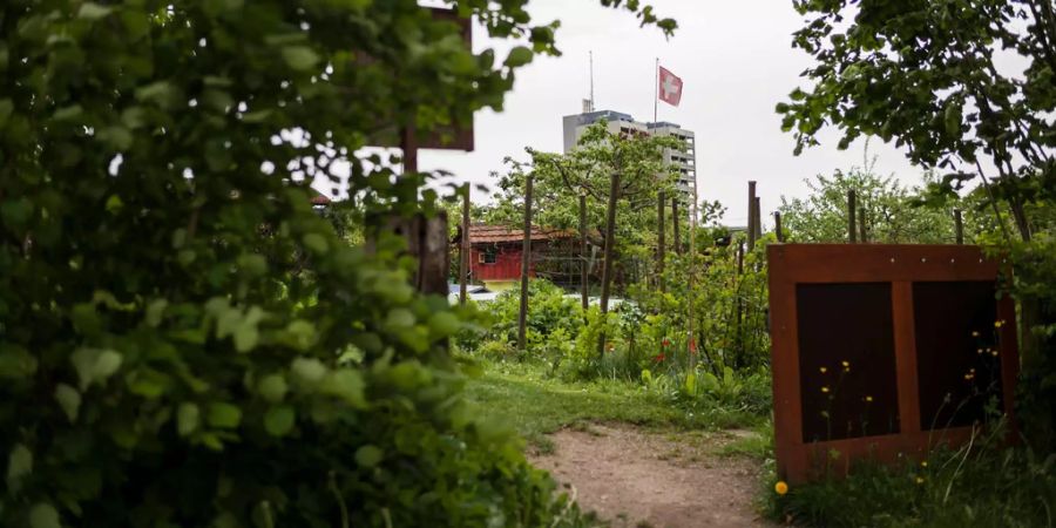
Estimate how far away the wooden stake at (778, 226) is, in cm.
862.1
